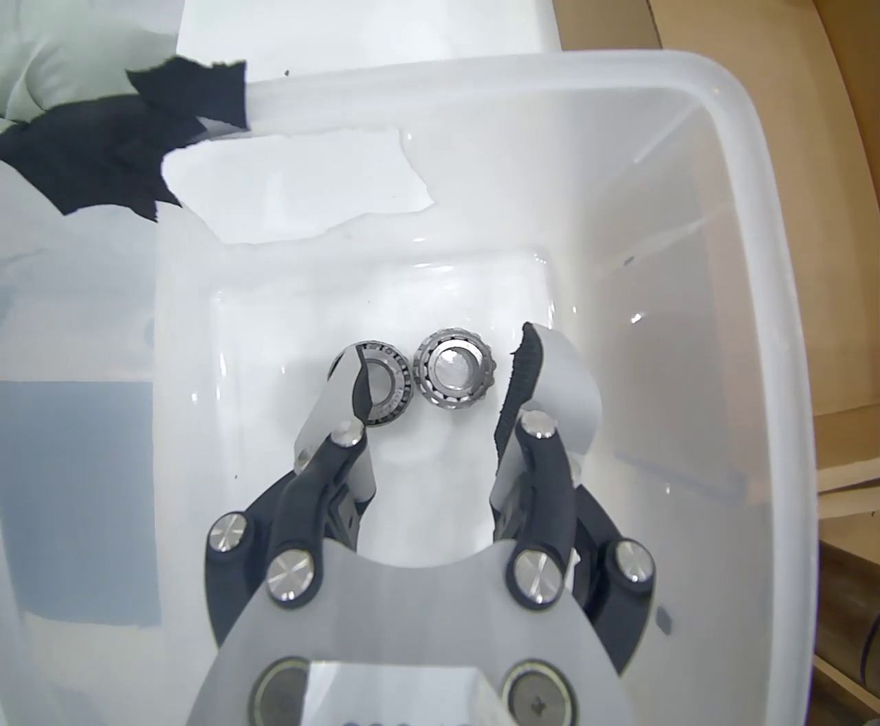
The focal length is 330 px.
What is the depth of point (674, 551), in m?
0.10
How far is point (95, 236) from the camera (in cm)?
32.2
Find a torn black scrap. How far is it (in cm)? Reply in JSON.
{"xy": [102, 150], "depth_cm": 7.1}
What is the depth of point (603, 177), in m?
0.10
